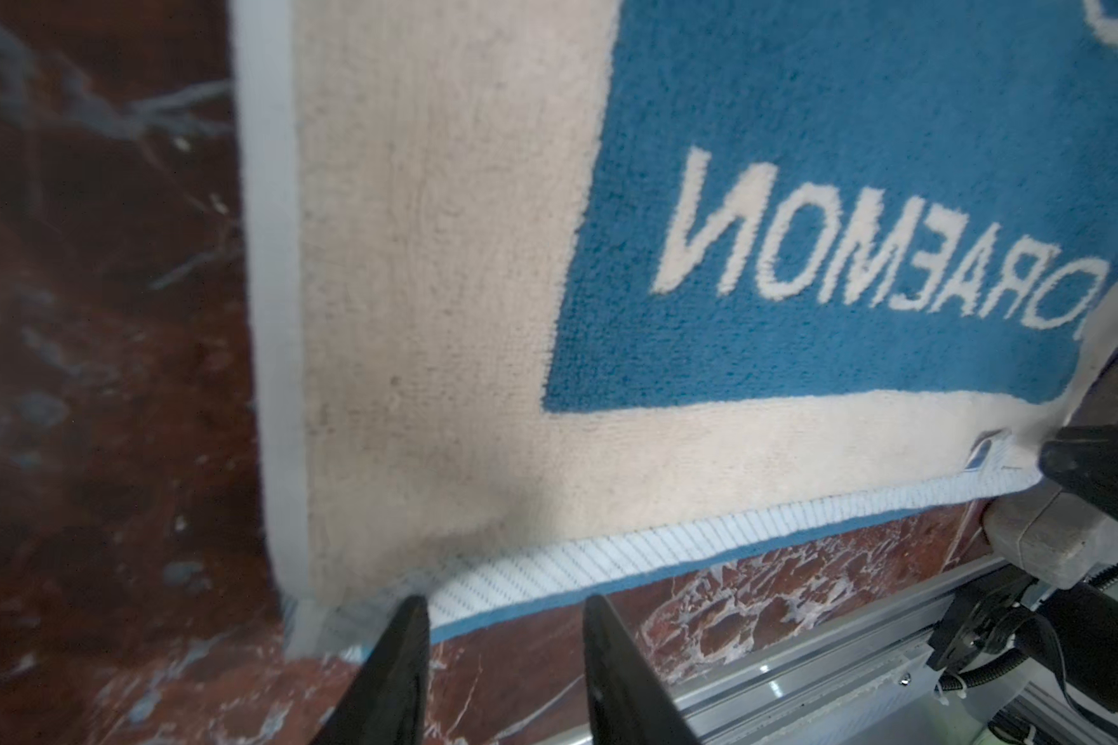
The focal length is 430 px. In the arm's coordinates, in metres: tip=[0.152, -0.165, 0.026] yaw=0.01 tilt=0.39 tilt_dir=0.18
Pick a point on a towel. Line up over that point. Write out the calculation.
Towel: pixel (684, 295)
Spot straight below the gripper: (481, 575)
Offset right in the picture: about 0.048 m
Offset up in the picture: about 0.063 m
Picture right, in the arm's axes = (cos(yaw), sin(yaw)) = (cos(0.01), sin(0.01)) = (1.000, 0.010)
Picture up, in the arm's axes = (-sin(yaw), cos(yaw)) = (-0.010, 1.000)
Move = offset right * picture right + offset up * picture up = 0.048 * (1.000, 0.010) + 0.063 * (-0.010, 1.000) = (0.047, 0.063) m
Goal = tip + move = (0.152, -0.165) + (0.047, 0.063) = (0.199, -0.102) m
Length of the move = sqrt(0.047^2 + 0.063^2) = 0.079 m
Lined up to begin with (within 0.02 m)? 0.079 >= 0.02, so no
